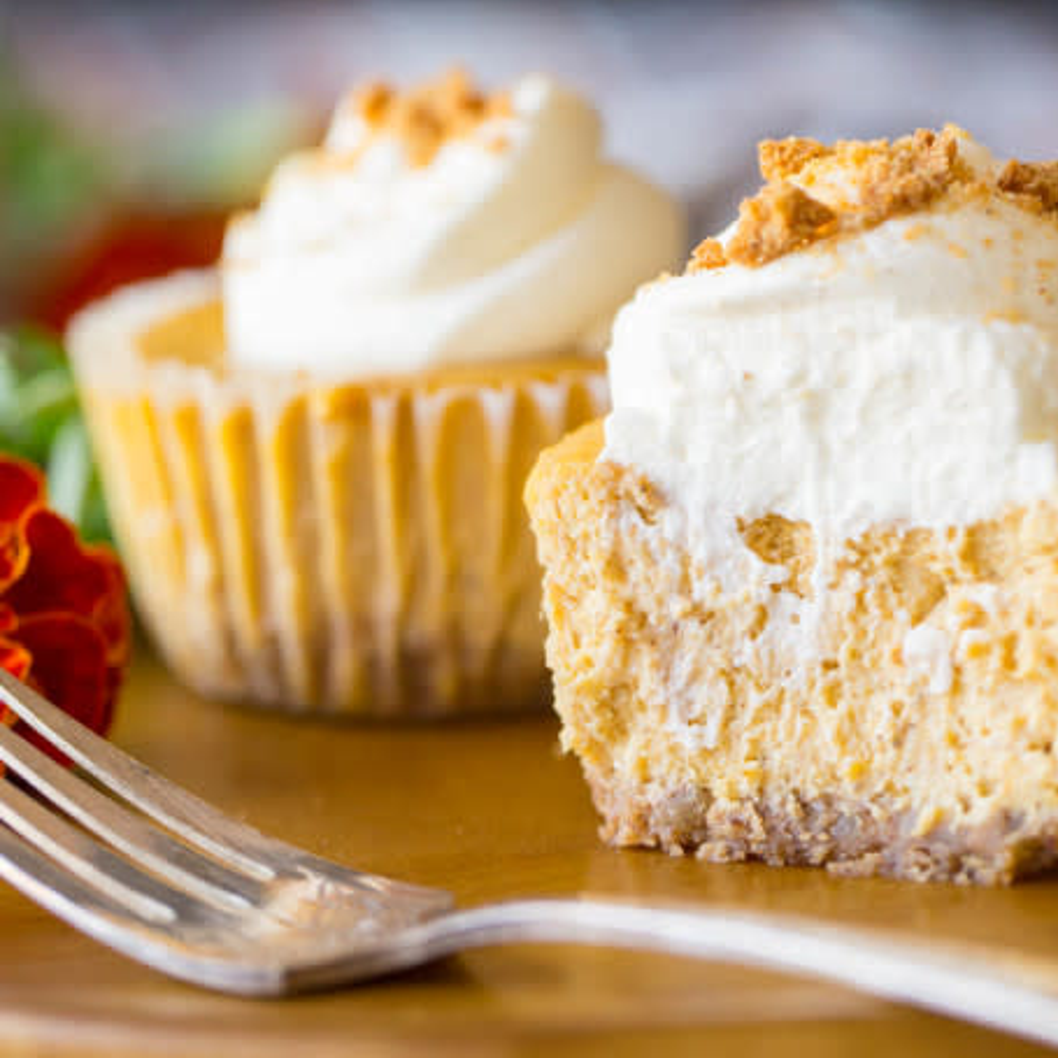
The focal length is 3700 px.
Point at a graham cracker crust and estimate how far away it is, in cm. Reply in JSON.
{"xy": [849, 835], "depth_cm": 32.6}
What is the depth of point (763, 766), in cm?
32.8
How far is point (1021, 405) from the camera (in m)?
0.316
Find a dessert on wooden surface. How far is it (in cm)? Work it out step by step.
Location: (373, 398)
Edges: (215, 691), (545, 77)
Span in pixels = √((545 − 215)² + (691 − 77)²) = 697 px
Physical span ≈ 7.2 cm
Distance from the camera = focal length × physical span ÷ span in pixels = 3700 × 7.2 ÷ 697 = 38.2 cm
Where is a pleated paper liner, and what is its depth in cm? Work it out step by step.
Location: (324, 517)
Edges: (87, 405), (538, 610)
Span in pixels = √((538 − 87)² + (610 − 405)²) = 495 px
Physical span ≈ 5.1 cm
Distance from the camera = focal length × physical span ÷ span in pixels = 3700 × 5.1 ÷ 495 = 38.1 cm
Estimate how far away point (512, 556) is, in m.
0.383
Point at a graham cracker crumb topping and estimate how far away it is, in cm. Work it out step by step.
Location: (866, 194)
Edges: (698, 245), (1056, 161)
Span in pixels = √((1056 − 698)² + (245 − 161)²) = 368 px
Physical span ≈ 3.3 cm
Distance from the camera = focal length × physical span ÷ span in pixels = 3700 × 3.3 ÷ 368 = 33.2 cm
